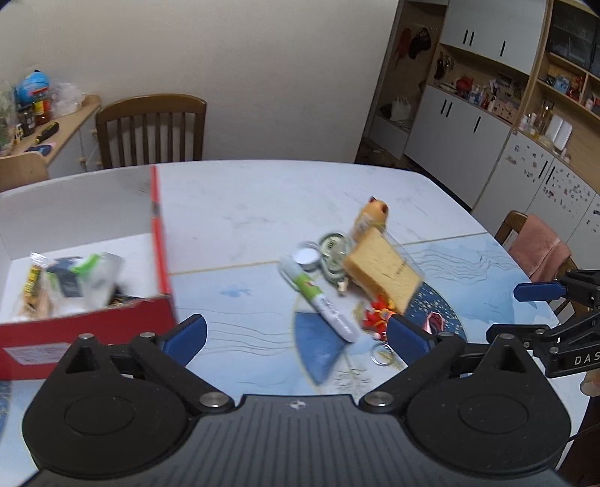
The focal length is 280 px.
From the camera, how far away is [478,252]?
498 mm

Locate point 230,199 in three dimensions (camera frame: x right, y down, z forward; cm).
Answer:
(-11.4, -8.5, 46.4)

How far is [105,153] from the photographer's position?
0.877 meters

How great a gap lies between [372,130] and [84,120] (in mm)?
2975

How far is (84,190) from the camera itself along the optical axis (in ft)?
0.914

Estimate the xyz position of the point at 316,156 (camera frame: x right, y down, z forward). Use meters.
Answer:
(0.100, -0.485, 1.411)

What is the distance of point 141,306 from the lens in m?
0.173

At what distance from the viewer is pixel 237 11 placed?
2.566 feet

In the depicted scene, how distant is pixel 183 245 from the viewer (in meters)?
0.367

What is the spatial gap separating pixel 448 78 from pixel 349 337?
2.915 meters

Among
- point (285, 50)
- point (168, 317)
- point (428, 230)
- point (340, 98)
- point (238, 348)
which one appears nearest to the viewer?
point (168, 317)

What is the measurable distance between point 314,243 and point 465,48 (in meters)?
2.520

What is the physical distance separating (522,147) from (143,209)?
7.430ft

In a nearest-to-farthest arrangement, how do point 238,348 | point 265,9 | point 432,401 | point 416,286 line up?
point 432,401, point 238,348, point 416,286, point 265,9

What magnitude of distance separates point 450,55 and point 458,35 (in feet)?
1.076

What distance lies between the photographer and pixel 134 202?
326 millimetres

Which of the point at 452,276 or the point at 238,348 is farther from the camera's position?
the point at 452,276

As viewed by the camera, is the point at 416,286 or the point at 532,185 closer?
the point at 416,286

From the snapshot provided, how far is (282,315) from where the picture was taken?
0.315 metres

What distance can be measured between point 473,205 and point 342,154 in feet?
4.338

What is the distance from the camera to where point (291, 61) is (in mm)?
1018

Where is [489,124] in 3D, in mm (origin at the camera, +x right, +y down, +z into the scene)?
(1511, -984, 1663)

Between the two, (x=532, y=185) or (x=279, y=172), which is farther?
(x=532, y=185)
